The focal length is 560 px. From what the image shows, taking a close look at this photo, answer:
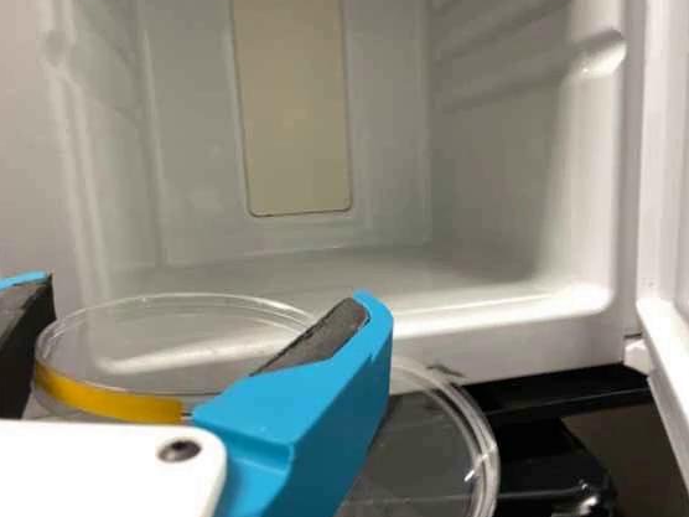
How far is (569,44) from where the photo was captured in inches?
11.00

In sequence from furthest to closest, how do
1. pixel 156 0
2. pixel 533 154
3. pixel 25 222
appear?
pixel 156 0, pixel 533 154, pixel 25 222

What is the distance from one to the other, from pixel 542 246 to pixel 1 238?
0.271 metres

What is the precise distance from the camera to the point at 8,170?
0.784 ft

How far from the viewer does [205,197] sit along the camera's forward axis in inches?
18.44

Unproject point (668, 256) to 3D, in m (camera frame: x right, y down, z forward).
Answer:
(0.148, -0.001, 0.255)

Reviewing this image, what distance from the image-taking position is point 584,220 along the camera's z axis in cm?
27.7

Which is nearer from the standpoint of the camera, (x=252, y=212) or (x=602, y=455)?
(x=602, y=455)

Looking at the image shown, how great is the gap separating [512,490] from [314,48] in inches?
14.08

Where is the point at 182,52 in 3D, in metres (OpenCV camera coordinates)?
(-0.127, -0.162, 0.444)

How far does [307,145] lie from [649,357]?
31.0 cm

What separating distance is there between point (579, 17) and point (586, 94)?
3.7cm

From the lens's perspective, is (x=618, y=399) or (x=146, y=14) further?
(x=146, y=14)

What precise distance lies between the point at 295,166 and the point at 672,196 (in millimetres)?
297

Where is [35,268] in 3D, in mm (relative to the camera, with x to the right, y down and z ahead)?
(-134, 4, 246)

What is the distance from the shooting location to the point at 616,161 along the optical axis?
0.841 ft

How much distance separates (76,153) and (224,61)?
0.237 metres

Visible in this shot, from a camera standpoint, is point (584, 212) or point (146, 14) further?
point (146, 14)

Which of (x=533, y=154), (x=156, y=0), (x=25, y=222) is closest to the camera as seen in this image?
(x=25, y=222)

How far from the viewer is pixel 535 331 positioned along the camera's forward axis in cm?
26.1

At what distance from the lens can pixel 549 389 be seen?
266 millimetres

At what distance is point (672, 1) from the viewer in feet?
0.771

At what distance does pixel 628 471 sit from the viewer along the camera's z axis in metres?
0.272
